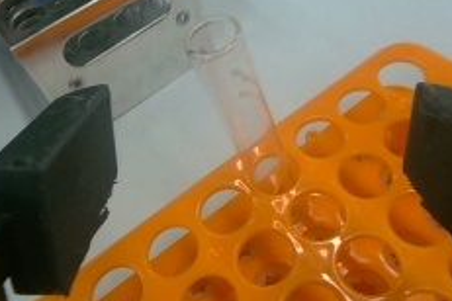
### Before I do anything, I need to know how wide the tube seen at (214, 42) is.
roughly 1.4 centimetres

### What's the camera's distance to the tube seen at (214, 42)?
roughly 10.6 centimetres

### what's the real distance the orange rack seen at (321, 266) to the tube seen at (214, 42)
roughly 7.7 centimetres

